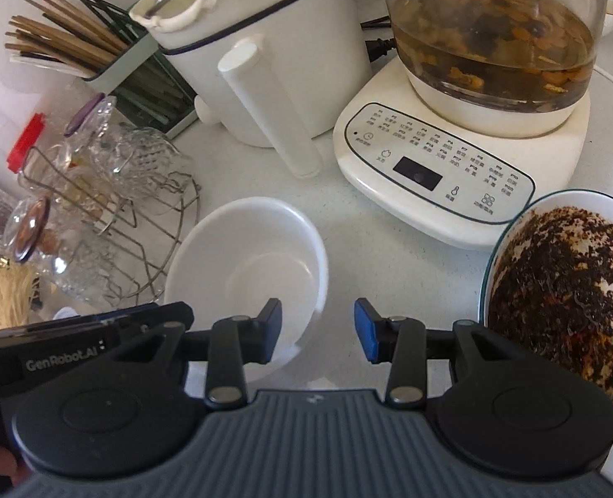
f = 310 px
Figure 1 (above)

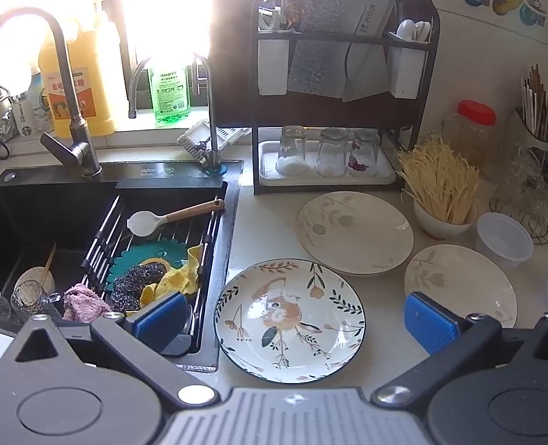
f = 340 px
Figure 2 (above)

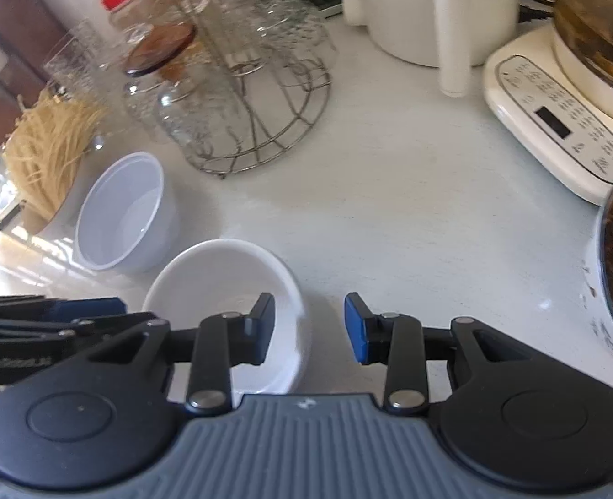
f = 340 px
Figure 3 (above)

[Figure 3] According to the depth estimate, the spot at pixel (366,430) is 4.9 cm from the camera.
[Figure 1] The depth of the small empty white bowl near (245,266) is 22.1 cm.
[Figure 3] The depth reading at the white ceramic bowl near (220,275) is 20.1 cm.
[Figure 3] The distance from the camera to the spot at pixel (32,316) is 15.8 cm.
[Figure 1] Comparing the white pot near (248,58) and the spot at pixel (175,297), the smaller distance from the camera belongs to the white pot near (248,58).
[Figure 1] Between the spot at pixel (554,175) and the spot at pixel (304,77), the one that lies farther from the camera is the spot at pixel (304,77).
